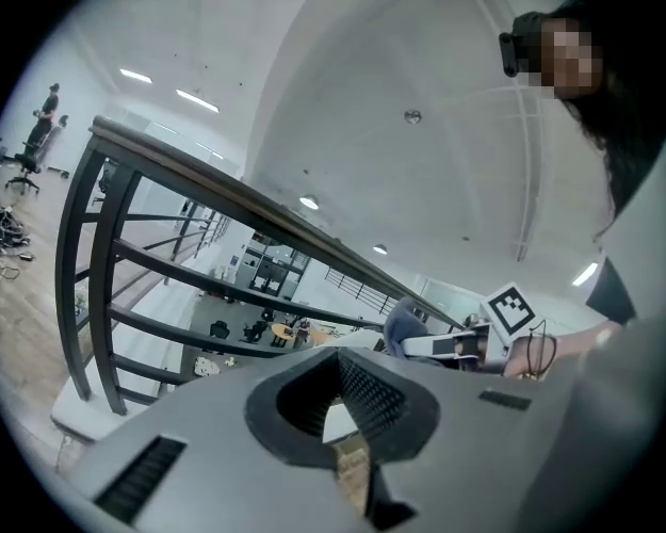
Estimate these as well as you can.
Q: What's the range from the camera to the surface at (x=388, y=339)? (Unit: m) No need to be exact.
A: 0.23 meters
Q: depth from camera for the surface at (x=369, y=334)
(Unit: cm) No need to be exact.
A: 385 centimeters
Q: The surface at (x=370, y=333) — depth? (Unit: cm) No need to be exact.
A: 387 centimeters
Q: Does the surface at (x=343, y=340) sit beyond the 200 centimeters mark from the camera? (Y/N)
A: Y
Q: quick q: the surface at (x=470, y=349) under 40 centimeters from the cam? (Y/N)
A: Y
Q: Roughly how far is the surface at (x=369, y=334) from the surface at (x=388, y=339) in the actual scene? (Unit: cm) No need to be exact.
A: 405 centimeters
